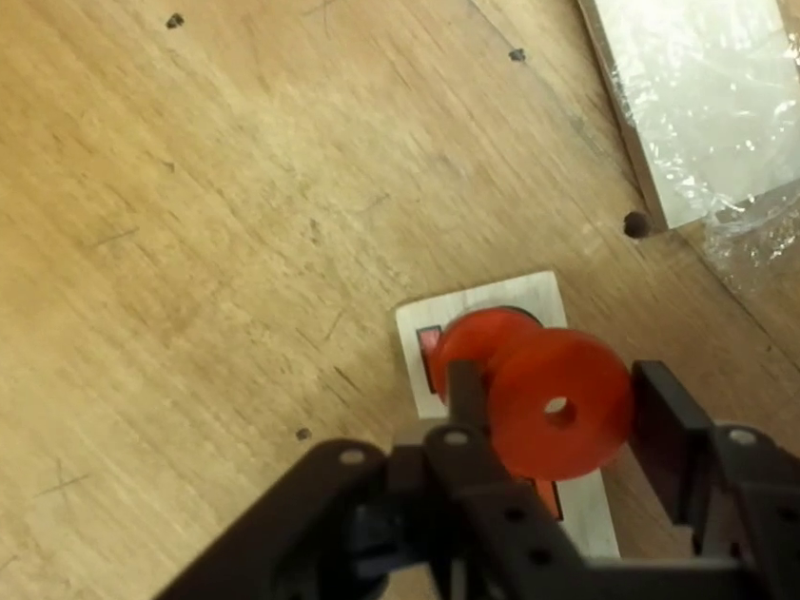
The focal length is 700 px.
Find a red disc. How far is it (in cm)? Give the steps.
Pixel: (562, 380)
Opposite edges: (560, 329), (560, 479)
Span in the image = 479 − 329 = 150 px
Real span ≈ 3.6 cm
Depth = focal length × real span ÷ span in the image = 700 × 3.6 ÷ 150 = 16.8 cm
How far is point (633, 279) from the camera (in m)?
0.236
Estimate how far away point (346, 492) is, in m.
0.108
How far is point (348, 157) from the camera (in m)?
0.233
